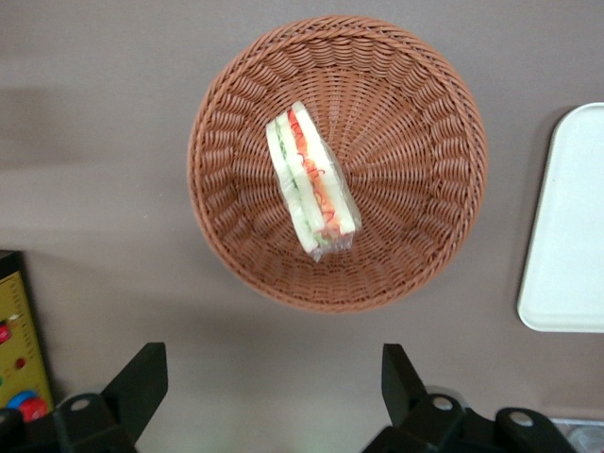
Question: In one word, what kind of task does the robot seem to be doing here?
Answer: Sorting

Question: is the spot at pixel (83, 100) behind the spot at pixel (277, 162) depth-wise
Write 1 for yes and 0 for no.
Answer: 1

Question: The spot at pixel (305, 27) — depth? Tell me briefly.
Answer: 31.3cm or so.

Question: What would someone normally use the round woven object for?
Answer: It is normally used for holding or carrying things such as food.

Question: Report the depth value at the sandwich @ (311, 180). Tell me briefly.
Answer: I'd estimate 31.4cm.

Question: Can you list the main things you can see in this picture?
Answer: Wicker basket, wrapped sandwich, white tray, yellow panel, black gripper

